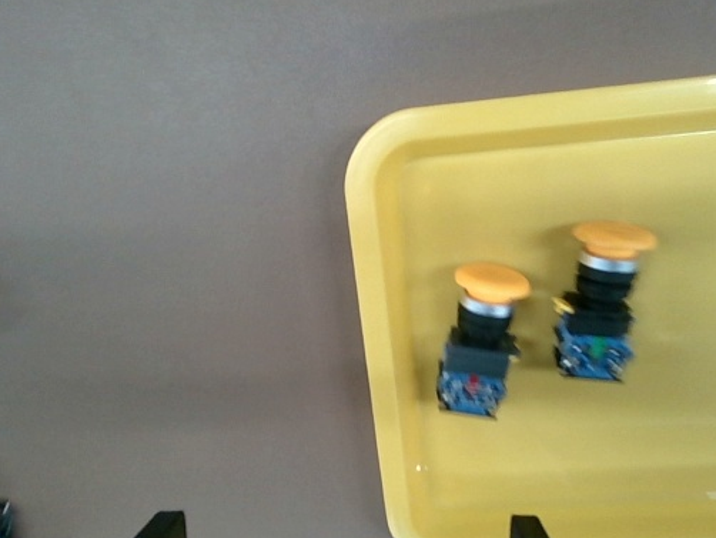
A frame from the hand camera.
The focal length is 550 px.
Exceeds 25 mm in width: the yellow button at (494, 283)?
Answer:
yes
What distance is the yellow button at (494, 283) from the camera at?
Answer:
275 mm
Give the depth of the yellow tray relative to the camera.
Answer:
333 mm
